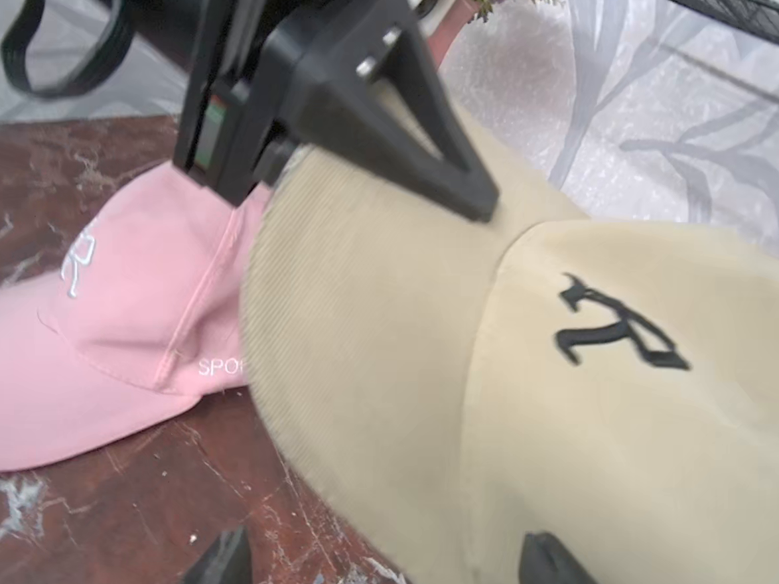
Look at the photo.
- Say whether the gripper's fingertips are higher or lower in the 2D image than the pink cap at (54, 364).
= lower
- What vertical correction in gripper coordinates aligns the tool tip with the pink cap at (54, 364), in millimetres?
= down 78
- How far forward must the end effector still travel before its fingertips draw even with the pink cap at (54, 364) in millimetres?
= 173
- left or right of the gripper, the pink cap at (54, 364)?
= left
